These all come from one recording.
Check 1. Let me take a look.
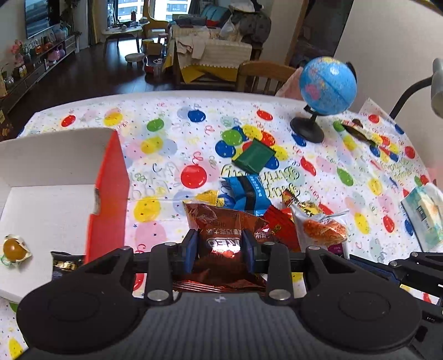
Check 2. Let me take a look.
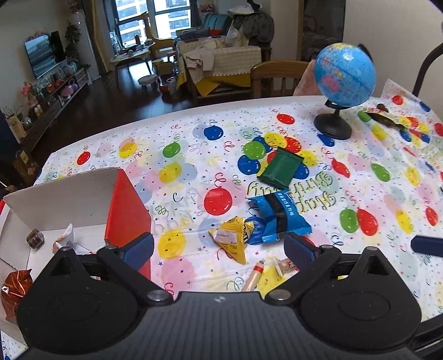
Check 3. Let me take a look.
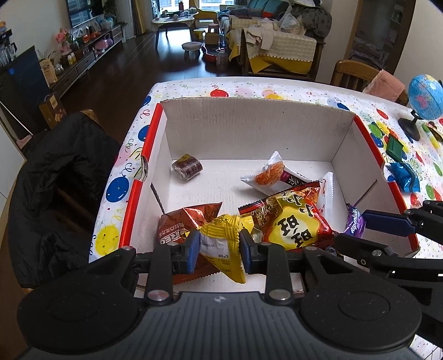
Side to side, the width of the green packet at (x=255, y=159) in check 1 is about 5.0 cm.
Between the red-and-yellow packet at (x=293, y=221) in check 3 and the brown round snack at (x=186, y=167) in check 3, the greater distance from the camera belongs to the brown round snack.
